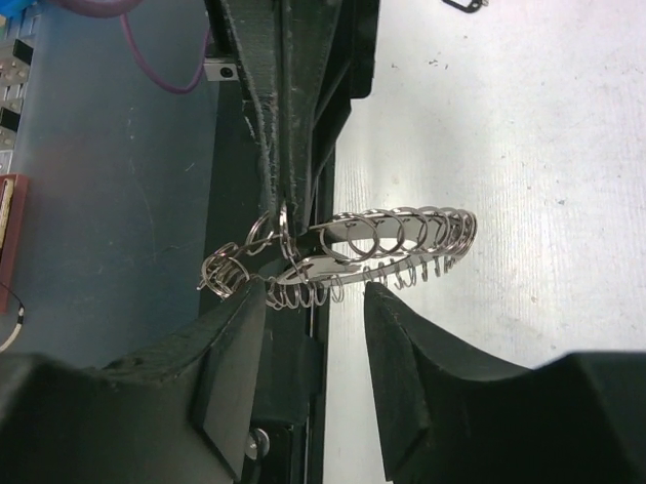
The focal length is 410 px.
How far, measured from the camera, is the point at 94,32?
0.627 metres

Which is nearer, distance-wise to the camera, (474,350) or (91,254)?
(474,350)

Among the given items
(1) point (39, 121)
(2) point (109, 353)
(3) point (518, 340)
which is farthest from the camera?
(1) point (39, 121)

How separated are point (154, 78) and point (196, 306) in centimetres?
33.3

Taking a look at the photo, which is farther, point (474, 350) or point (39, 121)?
point (39, 121)

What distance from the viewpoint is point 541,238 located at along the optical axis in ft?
1.216

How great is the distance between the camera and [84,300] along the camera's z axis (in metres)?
0.526

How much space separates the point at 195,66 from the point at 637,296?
56.5 cm

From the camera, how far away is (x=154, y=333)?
1.583ft

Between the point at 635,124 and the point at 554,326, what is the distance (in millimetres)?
199

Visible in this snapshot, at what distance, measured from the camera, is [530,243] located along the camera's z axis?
373 mm

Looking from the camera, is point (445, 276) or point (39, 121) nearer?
point (445, 276)

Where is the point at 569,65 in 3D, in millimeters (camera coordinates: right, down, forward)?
(243, -174, 393)

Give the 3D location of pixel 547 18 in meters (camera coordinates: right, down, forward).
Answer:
(0.230, -0.229, 0.409)

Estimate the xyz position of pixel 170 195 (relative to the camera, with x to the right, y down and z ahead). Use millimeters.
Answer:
(-195, -60, 516)

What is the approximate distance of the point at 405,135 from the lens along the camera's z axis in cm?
43.2

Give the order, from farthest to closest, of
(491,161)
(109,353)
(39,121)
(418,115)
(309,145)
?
(39,121) > (109,353) > (418,115) > (491,161) > (309,145)

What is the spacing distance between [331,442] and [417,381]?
0.363m

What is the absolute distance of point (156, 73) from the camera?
1.860ft

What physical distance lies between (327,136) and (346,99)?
0.075 ft

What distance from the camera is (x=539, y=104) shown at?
39.4cm

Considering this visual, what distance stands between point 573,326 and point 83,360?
0.552 metres

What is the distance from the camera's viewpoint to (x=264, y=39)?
0.131 m
